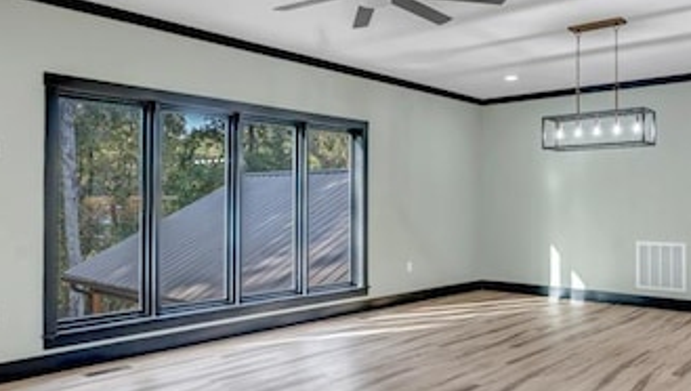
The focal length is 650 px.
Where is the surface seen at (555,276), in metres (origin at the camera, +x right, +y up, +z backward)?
(2.77, -1.06, -8.35)

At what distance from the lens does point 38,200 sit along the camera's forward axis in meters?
4.91

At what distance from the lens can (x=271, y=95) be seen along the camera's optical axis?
6.49 meters

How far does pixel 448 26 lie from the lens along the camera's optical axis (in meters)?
5.48

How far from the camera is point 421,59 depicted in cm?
679

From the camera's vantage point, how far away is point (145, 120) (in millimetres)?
5561

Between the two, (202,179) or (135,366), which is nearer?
(135,366)

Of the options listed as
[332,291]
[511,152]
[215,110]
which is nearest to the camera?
[215,110]

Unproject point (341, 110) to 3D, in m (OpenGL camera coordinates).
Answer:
(-0.03, 0.95, -7.21)

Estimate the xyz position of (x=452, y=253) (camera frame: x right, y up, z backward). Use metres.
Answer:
(1.47, -0.77, -8.71)

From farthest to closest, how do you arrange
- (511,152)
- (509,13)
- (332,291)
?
(511,152)
(332,291)
(509,13)

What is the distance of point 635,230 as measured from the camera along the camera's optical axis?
7608 mm

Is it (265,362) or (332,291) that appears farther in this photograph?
(332,291)

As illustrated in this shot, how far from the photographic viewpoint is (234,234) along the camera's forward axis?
616cm

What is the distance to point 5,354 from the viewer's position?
476cm

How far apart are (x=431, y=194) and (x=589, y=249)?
6.93ft

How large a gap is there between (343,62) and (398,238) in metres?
2.25

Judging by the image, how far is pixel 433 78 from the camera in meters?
7.77

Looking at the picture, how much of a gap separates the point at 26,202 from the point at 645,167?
6477 millimetres

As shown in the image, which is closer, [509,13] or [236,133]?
[509,13]

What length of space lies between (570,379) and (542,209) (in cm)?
427

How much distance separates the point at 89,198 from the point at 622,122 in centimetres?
443

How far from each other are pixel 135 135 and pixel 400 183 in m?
3.40
